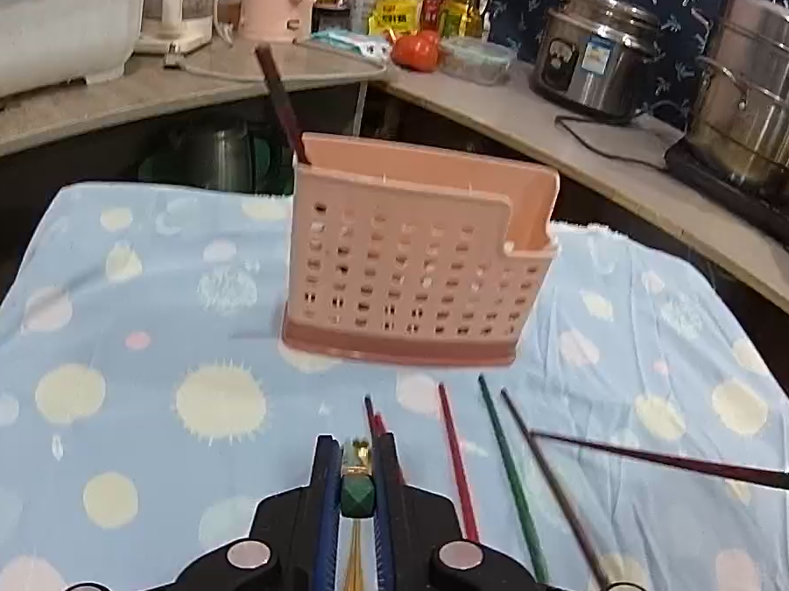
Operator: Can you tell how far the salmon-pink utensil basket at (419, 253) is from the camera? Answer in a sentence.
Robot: In this image, the depth of the salmon-pink utensil basket at (419, 253) is roughly 35.0 cm.
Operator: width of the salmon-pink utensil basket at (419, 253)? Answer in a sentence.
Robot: The salmon-pink utensil basket at (419, 253) measures 18.1 cm across.
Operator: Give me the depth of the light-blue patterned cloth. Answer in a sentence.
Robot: The z-distance from the camera to the light-blue patterned cloth is 32.0 cm.
